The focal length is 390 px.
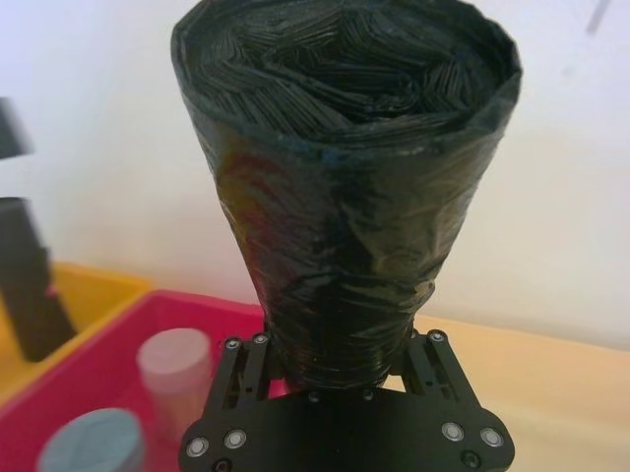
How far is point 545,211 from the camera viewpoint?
29.5 cm

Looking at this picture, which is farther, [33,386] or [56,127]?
[56,127]

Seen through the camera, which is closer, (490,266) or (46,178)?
(490,266)

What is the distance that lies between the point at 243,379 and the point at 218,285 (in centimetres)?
30.8

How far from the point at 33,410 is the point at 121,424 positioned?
0.10 meters

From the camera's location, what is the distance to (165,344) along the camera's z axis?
0.965 feet

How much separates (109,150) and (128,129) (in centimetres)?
3.9

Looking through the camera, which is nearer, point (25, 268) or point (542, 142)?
point (542, 142)

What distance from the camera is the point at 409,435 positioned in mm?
102

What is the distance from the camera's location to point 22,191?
0.47 metres

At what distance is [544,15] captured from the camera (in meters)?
0.24

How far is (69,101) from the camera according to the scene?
39.3 cm

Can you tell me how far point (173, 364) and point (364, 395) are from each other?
0.663 feet

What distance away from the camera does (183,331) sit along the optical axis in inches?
12.06

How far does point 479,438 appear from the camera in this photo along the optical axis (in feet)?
0.33

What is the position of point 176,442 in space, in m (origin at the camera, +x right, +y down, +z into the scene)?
(-0.110, 0.162, 0.300)

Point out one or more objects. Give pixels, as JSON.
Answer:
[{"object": "bag", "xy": [345, 197]}]

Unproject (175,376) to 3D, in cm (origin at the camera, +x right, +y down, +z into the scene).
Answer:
(-10.0, 9.9, 27.1)
